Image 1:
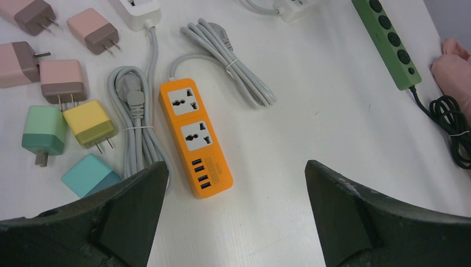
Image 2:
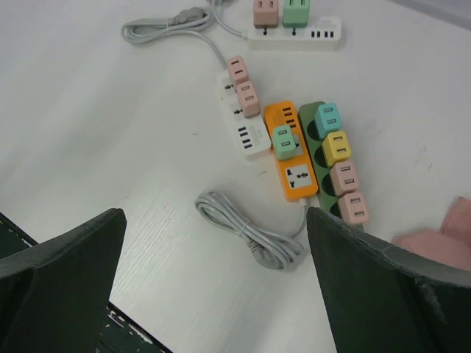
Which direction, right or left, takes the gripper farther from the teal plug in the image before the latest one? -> right
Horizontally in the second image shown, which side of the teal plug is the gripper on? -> left
